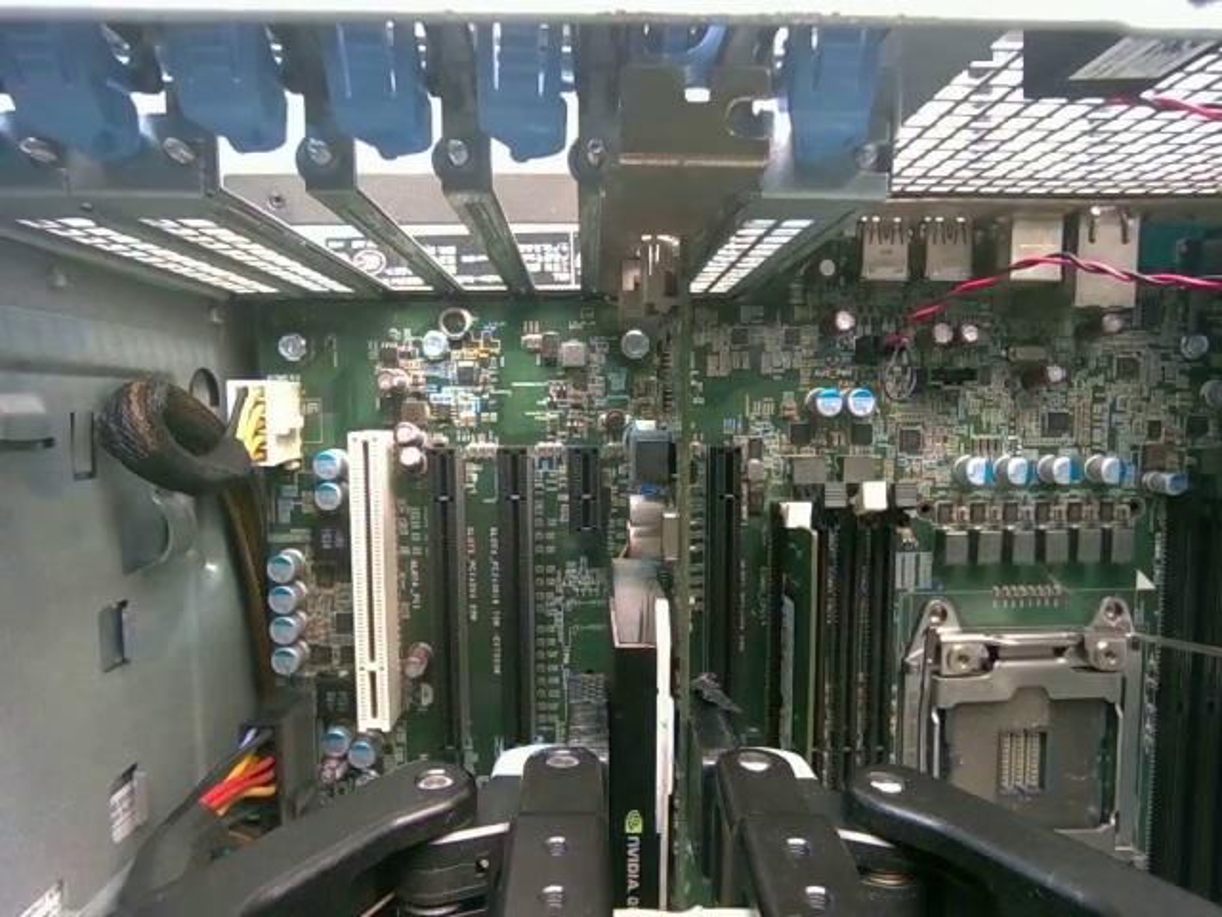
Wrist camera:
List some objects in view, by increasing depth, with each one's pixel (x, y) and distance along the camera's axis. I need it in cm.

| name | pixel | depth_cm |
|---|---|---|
| blue plastic latch | [375, 71] | 9.5 |
| blue plastic latch | [65, 85] | 9.7 |
| blue plastic latch | [226, 79] | 9.7 |
| blue plastic latch | [831, 85] | 9.8 |
| blue plastic latch | [522, 106] | 10.0 |
| blue plastic latch | [694, 50] | 10.1 |
| black cable bundle | [155, 428] | 15.9 |
| white power connector | [270, 423] | 20.0 |
| white expansion slot | [373, 530] | 21.3 |
| green motherboard | [938, 554] | 22.9 |

